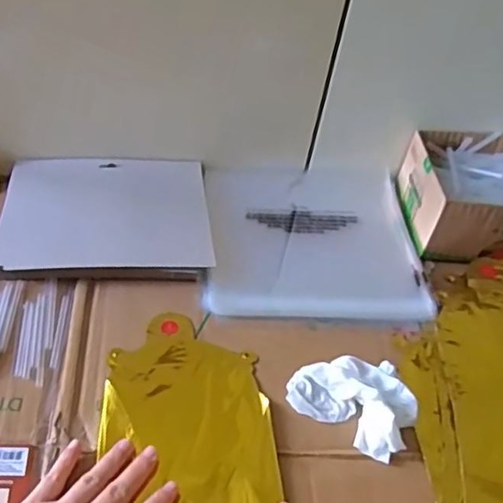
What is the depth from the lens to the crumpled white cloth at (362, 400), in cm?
46.9
